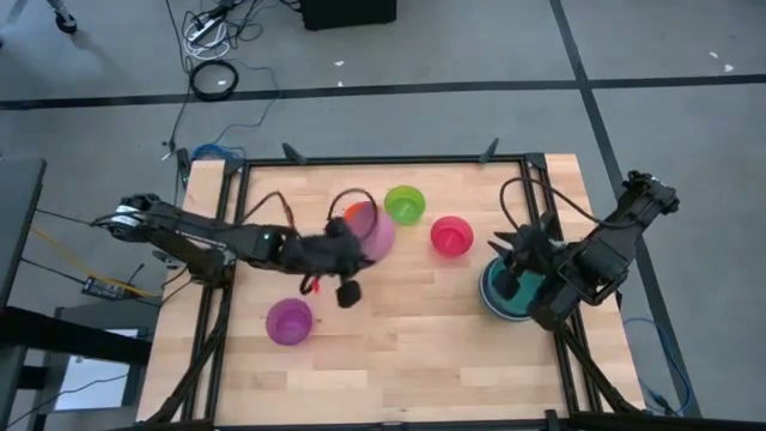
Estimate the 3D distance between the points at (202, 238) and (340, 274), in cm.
26.5
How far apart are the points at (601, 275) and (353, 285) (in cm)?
42.3
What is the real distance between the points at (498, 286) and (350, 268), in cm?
28.7
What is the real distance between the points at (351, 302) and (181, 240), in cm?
39.2
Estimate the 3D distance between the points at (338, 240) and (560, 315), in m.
0.408
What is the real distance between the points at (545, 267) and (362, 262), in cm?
35.7
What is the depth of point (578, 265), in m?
0.587
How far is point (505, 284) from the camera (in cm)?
68.3
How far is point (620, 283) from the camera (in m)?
0.568
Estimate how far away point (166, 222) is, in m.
0.652
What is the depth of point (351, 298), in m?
0.731
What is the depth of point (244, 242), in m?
0.674
